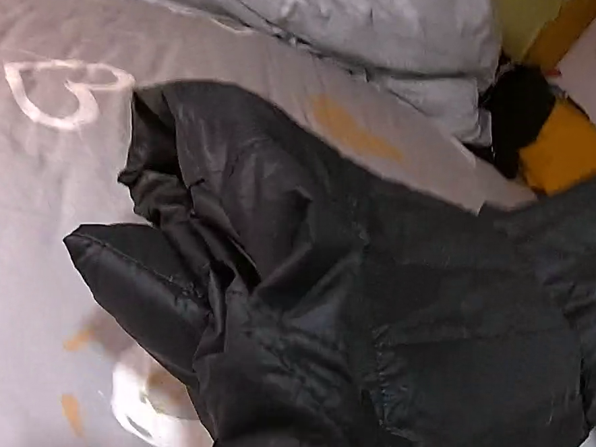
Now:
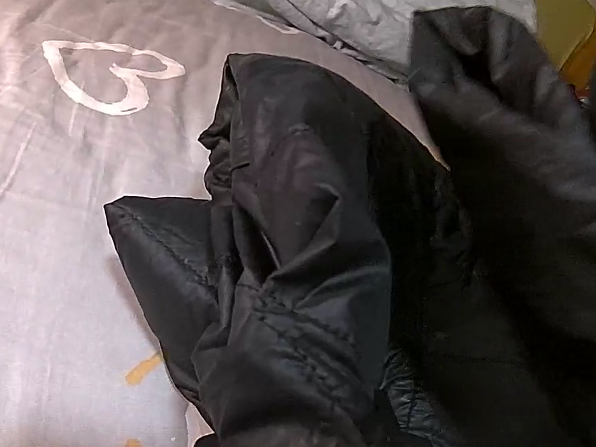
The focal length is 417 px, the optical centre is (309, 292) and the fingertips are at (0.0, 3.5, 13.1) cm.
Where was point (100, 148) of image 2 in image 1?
[52, 161]
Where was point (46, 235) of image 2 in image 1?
[8, 238]
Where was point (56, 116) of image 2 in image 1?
[15, 134]
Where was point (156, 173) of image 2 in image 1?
[101, 179]
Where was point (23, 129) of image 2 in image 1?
out of view
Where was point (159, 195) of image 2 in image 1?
[111, 216]
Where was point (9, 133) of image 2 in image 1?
out of view
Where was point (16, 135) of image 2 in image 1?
out of view
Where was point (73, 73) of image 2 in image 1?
[31, 92]
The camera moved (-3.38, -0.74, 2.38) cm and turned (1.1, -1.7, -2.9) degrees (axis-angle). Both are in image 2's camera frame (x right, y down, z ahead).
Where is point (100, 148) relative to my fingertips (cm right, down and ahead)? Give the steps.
In image 1: (52, 161)
Lens distortion: too large to triangulate
Estimated depth ≈ 18.8 cm
Right of the camera ≈ -10.9 cm
Down from the camera ≈ -7.5 cm
Offset = (right, down, depth) - fingertips = (-10.9, -7.5, 18.8) - (0.0, 3.5, 13.1) = (-10.9, -11.0, 5.7) cm
Would closing now pinch that exact spot? no
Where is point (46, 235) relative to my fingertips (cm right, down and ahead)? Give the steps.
In image 1: (8, 238)
Lens distortion: too large to triangulate
Estimated depth ≈ 14.1 cm
Right of the camera ≈ -10.5 cm
Down from the camera ≈ -2.3 cm
Offset = (right, down, depth) - fingertips = (-10.5, -2.3, 14.1) - (0.0, 3.5, 13.1) = (-10.5, -5.8, 1.0) cm
Would closing now pinch that exact spot? no
